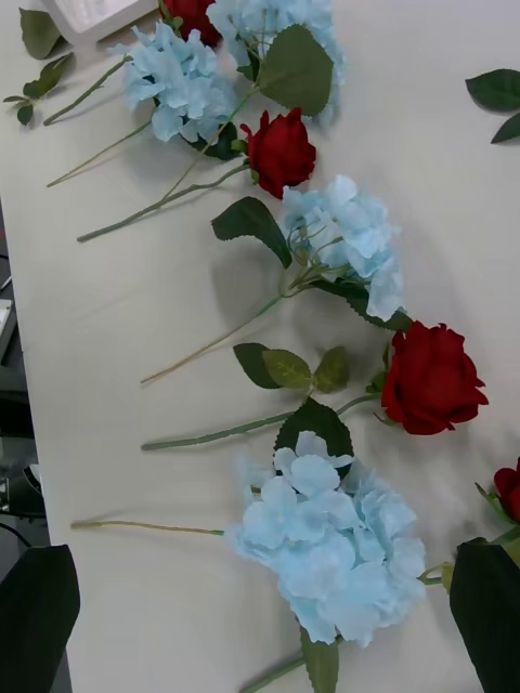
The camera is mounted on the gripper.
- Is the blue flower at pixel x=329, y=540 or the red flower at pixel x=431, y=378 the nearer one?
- Pretty sure it's the blue flower.
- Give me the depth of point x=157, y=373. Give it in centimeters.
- Looks like 44.7 cm.
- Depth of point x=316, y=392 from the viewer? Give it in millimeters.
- That's 395 mm.
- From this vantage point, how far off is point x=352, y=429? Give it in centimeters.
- Around 37.6 cm.
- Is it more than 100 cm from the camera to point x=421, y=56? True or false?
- False
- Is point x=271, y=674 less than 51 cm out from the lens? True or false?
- True
